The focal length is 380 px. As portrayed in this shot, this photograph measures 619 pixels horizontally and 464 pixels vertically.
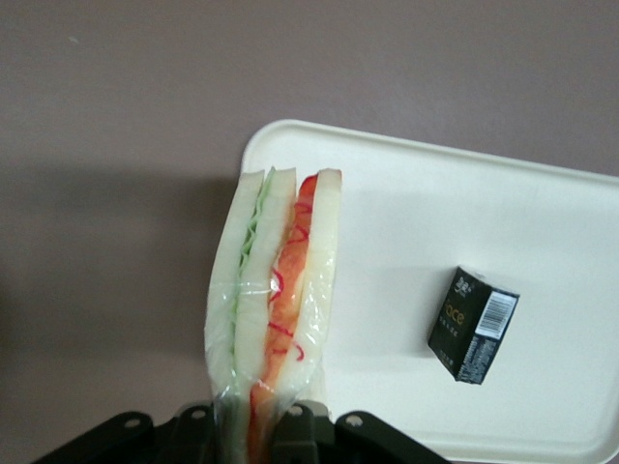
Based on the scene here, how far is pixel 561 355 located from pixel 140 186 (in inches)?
15.14

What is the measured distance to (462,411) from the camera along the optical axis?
33.8cm

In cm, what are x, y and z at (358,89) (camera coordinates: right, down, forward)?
(3.4, -10.9, 27.6)

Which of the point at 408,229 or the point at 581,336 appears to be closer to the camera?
the point at 408,229

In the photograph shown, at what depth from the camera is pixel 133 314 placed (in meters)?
0.294

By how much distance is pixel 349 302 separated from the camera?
307 millimetres

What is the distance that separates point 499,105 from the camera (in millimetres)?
288

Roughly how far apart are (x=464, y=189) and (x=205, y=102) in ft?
0.684

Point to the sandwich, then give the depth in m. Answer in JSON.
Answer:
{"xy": [276, 319], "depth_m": 0.138}

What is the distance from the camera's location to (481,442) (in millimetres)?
346

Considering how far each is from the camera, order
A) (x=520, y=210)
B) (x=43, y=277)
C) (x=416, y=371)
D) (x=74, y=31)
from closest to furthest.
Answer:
(x=74, y=31), (x=43, y=277), (x=520, y=210), (x=416, y=371)

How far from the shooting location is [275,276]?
14.6 cm

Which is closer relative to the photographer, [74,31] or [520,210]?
[74,31]

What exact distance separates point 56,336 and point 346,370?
0.234 meters

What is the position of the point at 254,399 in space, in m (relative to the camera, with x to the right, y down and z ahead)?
(-0.019, 0.053, 0.122)

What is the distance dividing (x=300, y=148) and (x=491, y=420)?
0.983 feet

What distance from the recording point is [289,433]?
102 millimetres

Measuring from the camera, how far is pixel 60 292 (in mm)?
285
